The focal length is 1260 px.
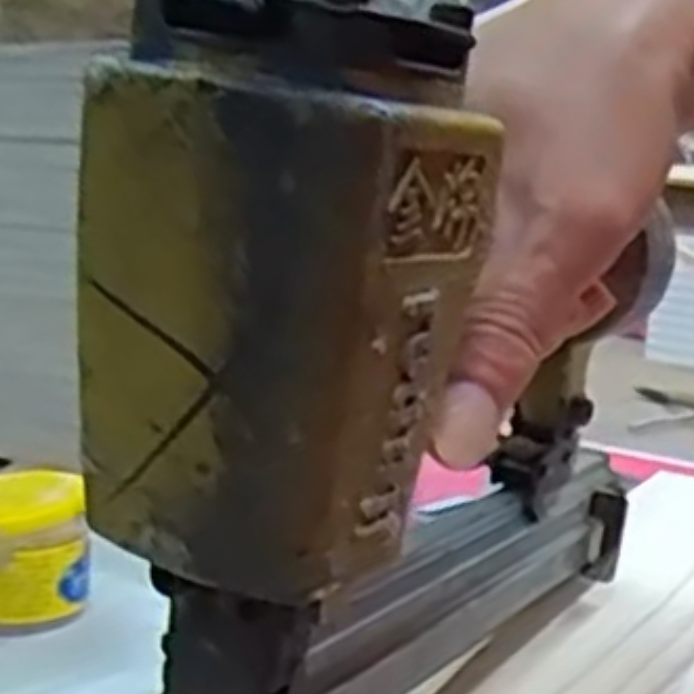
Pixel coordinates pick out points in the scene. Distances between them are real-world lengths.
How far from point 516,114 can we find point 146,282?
9.2 cm

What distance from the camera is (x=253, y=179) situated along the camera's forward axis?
199mm

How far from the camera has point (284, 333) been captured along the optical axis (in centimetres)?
20.2

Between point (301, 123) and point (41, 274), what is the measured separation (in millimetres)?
763

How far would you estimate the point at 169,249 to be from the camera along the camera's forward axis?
8.25 inches

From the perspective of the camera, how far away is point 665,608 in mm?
398

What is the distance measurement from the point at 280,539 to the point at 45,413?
770 mm

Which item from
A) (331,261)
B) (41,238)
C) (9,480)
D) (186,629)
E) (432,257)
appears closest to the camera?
(331,261)

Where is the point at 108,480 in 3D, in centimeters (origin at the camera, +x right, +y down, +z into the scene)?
(-4.3, 2.4, 22.8)

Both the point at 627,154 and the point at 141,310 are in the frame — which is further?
the point at 627,154

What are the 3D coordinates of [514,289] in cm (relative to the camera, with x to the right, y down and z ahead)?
(3.4, -1.2, 25.9)

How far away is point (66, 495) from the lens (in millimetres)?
651

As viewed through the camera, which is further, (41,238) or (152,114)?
(41,238)

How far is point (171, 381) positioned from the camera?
0.212 meters

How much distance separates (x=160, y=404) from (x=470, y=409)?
6.9 centimetres

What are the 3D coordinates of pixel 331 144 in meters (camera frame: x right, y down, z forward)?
(-0.002, -0.031, 0.194)

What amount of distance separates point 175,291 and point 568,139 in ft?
0.322

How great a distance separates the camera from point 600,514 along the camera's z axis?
39.6 cm

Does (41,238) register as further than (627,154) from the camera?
Yes

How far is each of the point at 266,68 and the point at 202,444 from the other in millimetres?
62

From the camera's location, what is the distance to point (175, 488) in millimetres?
218

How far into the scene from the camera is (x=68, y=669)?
24.03 inches

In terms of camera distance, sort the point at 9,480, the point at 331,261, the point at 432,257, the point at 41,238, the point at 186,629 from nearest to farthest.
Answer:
the point at 331,261
the point at 432,257
the point at 186,629
the point at 9,480
the point at 41,238
